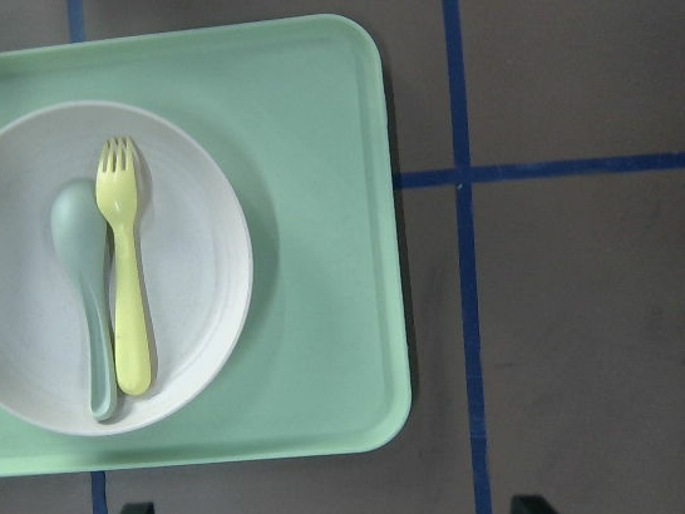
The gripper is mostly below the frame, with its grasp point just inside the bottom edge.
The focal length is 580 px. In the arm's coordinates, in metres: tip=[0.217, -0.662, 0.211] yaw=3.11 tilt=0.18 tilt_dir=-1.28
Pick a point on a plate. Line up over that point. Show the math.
Plate: pixel (9, 307)
Spot straight below the gripper: (327, 414)
Gap right in the picture ≈ -0.201 m
Gap up in the picture ≈ 0.072 m
Picture right, in the arm's axes = (cos(yaw), sin(yaw)) = (cos(3.11), sin(3.11)) = (-1.000, 0.032)
Picture up, in the arm's axes = (-sin(yaw), cos(yaw)) = (-0.032, -1.000)
Move = gap right · picture right + gap up · picture up = -0.201 · (-1.000, 0.032) + 0.072 · (-0.032, -1.000) = (0.199, -0.078) m
New position = tip + move = (0.217, -0.662) + (0.199, -0.078) = (0.416, -0.740) m
Distance to move = √(0.199² + (-0.078)²) = 0.214 m
Lined up before the move (within 0.02 m)? 0.214 ≥ 0.02, so no
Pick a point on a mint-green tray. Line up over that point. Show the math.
Mint-green tray: pixel (281, 97)
Spot straight below the gripper: (327, 414)
Gap right in the picture ≈ -0.024 m
Gap up in the picture ≈ 0.200 m
Picture right, in the arm's axes = (cos(yaw), sin(yaw)) = (cos(3.11), sin(3.11)) = (-1.000, 0.032)
Picture up, in the arm's axes = (-sin(yaw), cos(yaw)) = (-0.032, -1.000)
Move = gap right · picture right + gap up · picture up = -0.024 · (-1.000, 0.032) + 0.200 · (-0.032, -1.000) = (0.018, -0.201) m
New position = tip + move = (0.217, -0.662) + (0.018, -0.201) = (0.235, -0.863) m
Distance to move = √(0.018² + (-0.201)²) = 0.202 m
Lined up before the move (within 0.02 m)? 0.202 ≥ 0.02, so no
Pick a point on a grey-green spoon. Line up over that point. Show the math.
Grey-green spoon: pixel (78, 222)
Spot straight below the gripper: (327, 414)
Gap right in the picture ≈ -0.148 m
Gap up in the picture ≈ 0.121 m
Picture right, in the arm's axes = (cos(yaw), sin(yaw)) = (cos(3.11), sin(3.11)) = (-1.000, 0.032)
Picture up, in the arm's axes = (-sin(yaw), cos(yaw)) = (-0.032, -1.000)
Move = gap right · picture right + gap up · picture up = -0.148 · (-1.000, 0.032) + 0.121 · (-0.032, -1.000) = (0.144, -0.126) m
New position = tip + move = (0.217, -0.662) + (0.144, -0.126) = (0.361, -0.788) m
Distance to move = √(0.144² + (-0.126)²) = 0.191 m
Lined up before the move (within 0.02 m)? 0.191 ≥ 0.02, so no
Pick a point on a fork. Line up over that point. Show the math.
Fork: pixel (117, 188)
Spot straight below the gripper: (327, 414)
Gap right in the picture ≈ -0.123 m
Gap up in the picture ≈ 0.141 m
Picture right, in the arm's axes = (cos(yaw), sin(yaw)) = (cos(3.11), sin(3.11)) = (-1.000, 0.032)
Picture up, in the arm's axes = (-sin(yaw), cos(yaw)) = (-0.032, -1.000)
Move = gap right · picture right + gap up · picture up = -0.123 · (-1.000, 0.032) + 0.141 · (-0.032, -1.000) = (0.118, -0.145) m
New position = tip + move = (0.217, -0.662) + (0.118, -0.145) = (0.335, -0.807) m
Distance to move = √(0.118² + (-0.145)²) = 0.187 m
Lined up before the move (within 0.02 m)? 0.187 ≥ 0.02, so no
